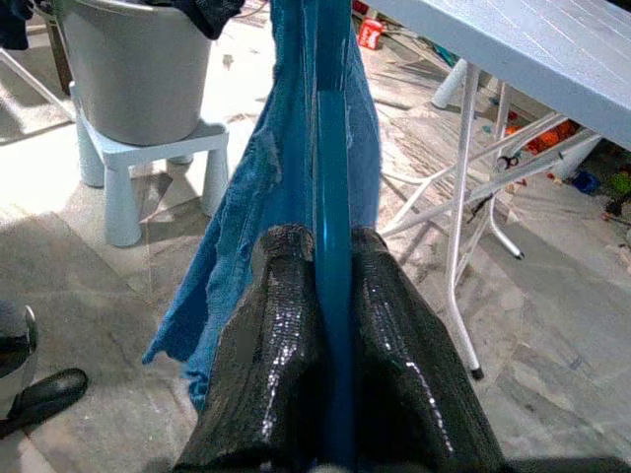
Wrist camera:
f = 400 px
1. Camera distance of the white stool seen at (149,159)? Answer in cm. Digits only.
90.6
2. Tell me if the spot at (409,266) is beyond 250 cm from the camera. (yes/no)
no
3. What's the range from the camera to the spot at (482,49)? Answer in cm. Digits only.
56.3
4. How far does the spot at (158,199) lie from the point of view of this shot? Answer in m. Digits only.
1.145
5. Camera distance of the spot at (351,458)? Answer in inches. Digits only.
2.5
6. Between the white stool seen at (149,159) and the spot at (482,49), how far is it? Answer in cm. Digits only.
70.6
